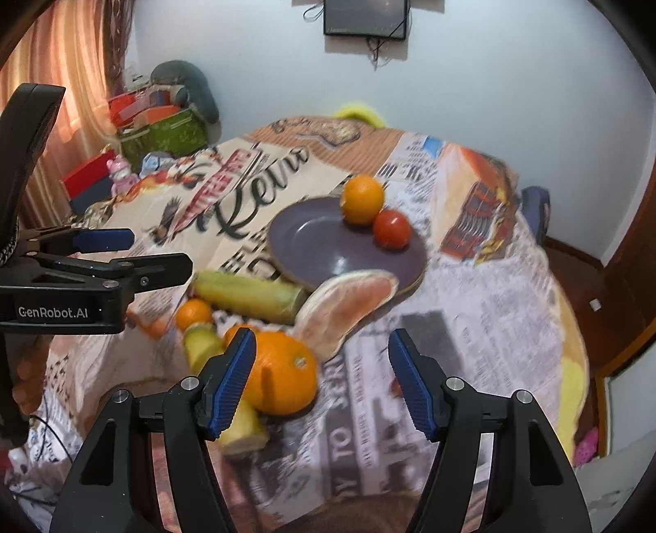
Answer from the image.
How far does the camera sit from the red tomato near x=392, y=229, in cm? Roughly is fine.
29
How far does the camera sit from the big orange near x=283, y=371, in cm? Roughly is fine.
15
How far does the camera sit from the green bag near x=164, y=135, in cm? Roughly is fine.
109
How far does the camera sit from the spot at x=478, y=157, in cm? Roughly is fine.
47
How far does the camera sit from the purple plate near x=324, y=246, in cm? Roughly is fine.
31
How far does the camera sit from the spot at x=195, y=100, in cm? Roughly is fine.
114
